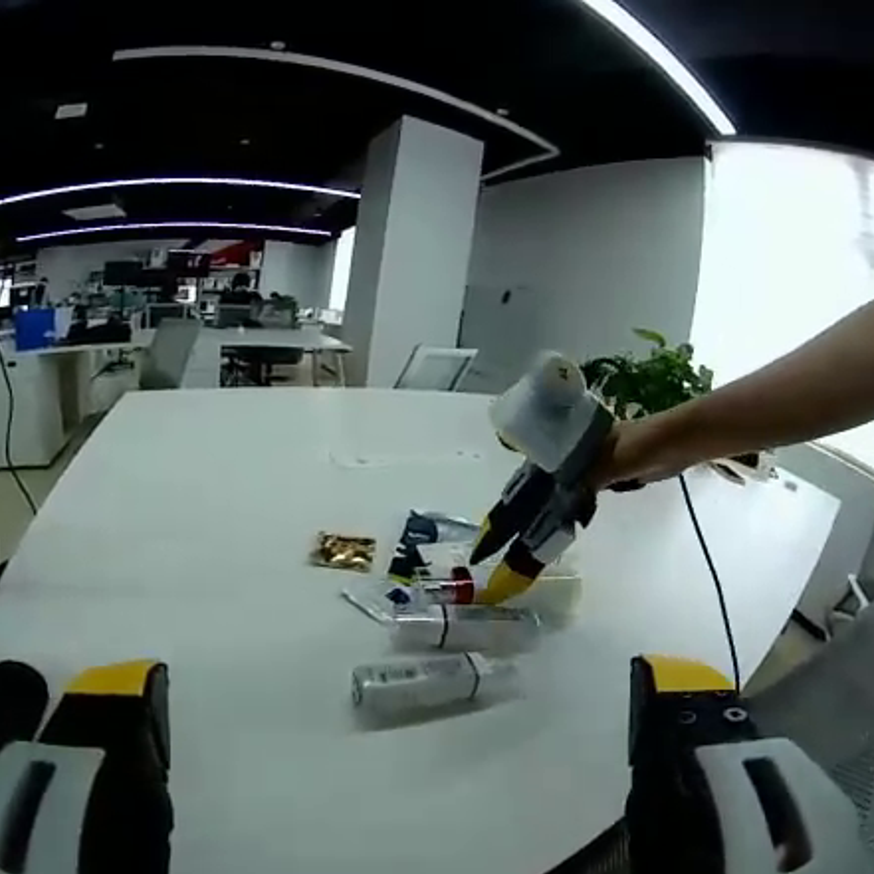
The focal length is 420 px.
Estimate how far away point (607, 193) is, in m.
2.423
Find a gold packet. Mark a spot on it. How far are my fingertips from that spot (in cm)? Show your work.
Where the fingertips would meet: pixel (393, 635), depth ≈ 12.4 cm
Gold packet: pixel (349, 553), depth ≈ 43.5 cm
Forward = object depth − fingertip depth = 43.5 − 12.4 = 31.1 cm
Right of the fingertips ≈ -5.2 cm
Down from the fingertips ≈ 3.4 cm
Straight-line distance = √(forward² + right² + down²) = √(31.1² + (-5.2)² + 3.4²) = 31.7 cm
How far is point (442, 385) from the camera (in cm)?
164.1
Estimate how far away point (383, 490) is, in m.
0.596
